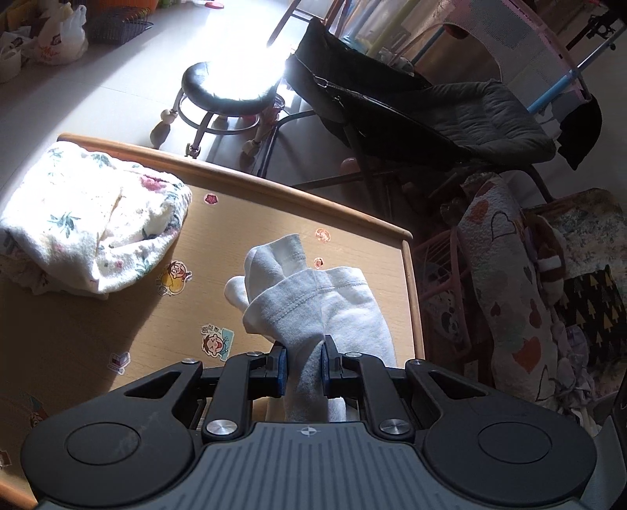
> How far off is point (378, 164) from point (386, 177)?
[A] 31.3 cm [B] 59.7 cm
[B]
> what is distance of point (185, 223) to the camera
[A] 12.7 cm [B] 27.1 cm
[B]
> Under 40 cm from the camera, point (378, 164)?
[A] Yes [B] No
[B]
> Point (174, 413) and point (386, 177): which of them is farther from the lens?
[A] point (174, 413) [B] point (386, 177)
[B]
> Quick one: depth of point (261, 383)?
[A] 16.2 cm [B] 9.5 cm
[B]
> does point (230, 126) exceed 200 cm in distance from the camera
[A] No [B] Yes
[A]
